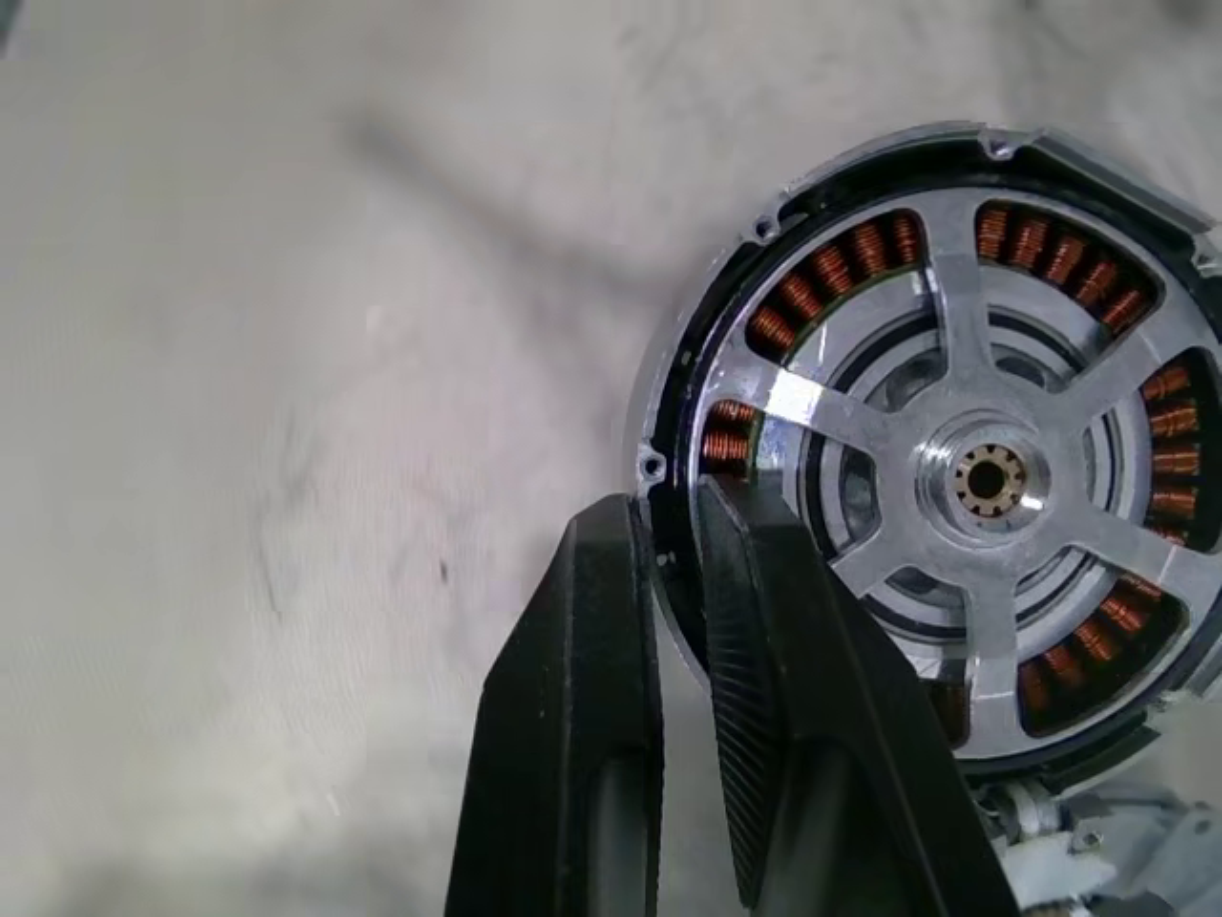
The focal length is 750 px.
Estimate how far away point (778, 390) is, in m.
0.102
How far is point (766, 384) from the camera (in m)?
0.102
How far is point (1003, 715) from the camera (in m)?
0.104
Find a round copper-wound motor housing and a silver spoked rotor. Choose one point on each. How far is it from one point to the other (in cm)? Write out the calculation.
Round copper-wound motor housing: pixel (917, 459), depth ≈ 9.9 cm
Silver spoked rotor: pixel (993, 478), depth ≈ 10.0 cm
Gap in the image plane ≈ 1.1 cm
Depth gap = 10.0 − 9.9 = 0.1 cm
Total distance = √(gap in the image plane² + depth gap²) = √(1.1² + 0.1²) = 1.1 cm
